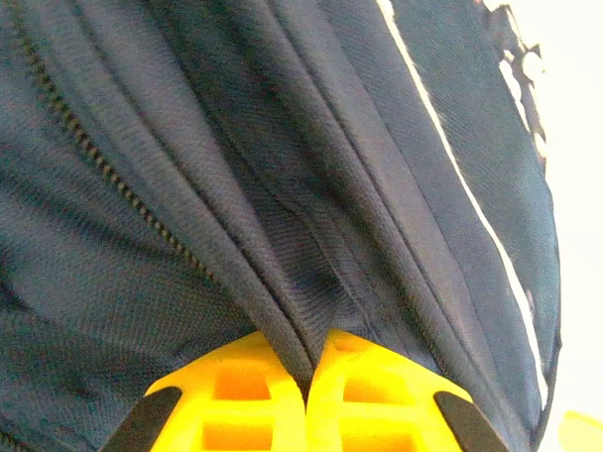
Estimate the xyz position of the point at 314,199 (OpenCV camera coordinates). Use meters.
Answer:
(0.003, -0.006, 0.083)

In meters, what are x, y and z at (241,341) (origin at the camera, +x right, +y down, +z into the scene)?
(-0.013, 0.024, 0.082)

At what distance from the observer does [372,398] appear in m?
0.073

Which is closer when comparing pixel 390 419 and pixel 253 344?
pixel 390 419

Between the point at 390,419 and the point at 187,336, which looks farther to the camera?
the point at 187,336

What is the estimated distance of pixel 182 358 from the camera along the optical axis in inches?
3.49

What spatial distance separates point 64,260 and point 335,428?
0.064 meters

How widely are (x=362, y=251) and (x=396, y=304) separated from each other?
0.056 ft

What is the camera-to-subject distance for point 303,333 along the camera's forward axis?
7.5cm

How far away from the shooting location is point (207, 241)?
6.6cm

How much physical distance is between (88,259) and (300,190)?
46mm

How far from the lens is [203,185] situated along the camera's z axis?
0.220ft

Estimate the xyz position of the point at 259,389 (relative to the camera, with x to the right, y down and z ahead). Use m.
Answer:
(-0.008, 0.030, 0.071)

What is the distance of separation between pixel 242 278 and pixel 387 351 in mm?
33

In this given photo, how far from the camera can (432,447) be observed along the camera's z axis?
5.1cm

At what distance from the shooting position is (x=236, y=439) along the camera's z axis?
0.198 feet

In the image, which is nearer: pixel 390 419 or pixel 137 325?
pixel 390 419

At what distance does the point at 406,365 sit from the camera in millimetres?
72

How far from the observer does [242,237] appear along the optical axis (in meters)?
0.068
